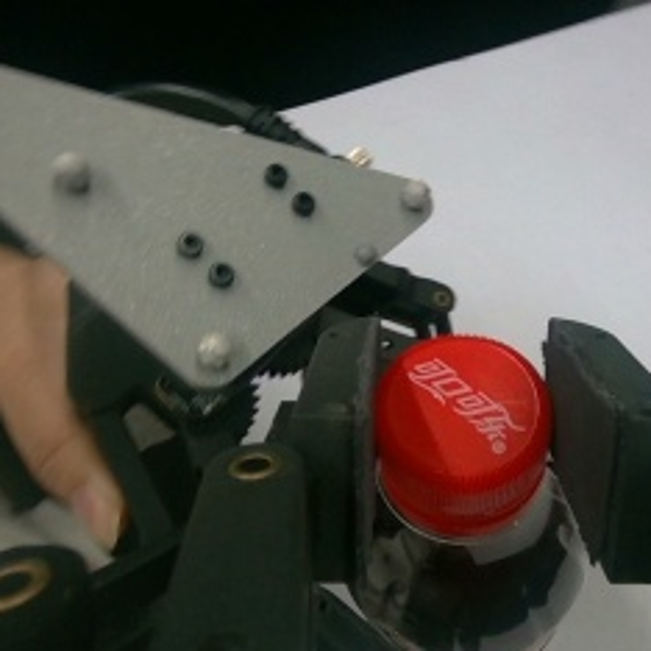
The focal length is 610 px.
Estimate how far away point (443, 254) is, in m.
0.379
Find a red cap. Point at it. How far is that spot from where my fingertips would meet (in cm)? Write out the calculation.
Where the fingertips would meet: pixel (455, 368), depth ≈ 11.2 cm
Red cap: pixel (460, 429), depth ≈ 8.9 cm
Ahead = object depth − fingertip depth = 8.9 − 11.2 = -2.3 cm
Right of the fingertips ≈ -0.1 cm
Down from the fingertips ≈ 0.8 cm
Straight-line distance = √(ahead² + right² + down²) = √((-2.3)² + (-0.1)² + 0.8²) = 2.4 cm
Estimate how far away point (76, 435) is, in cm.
15.3
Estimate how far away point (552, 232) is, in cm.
38.4
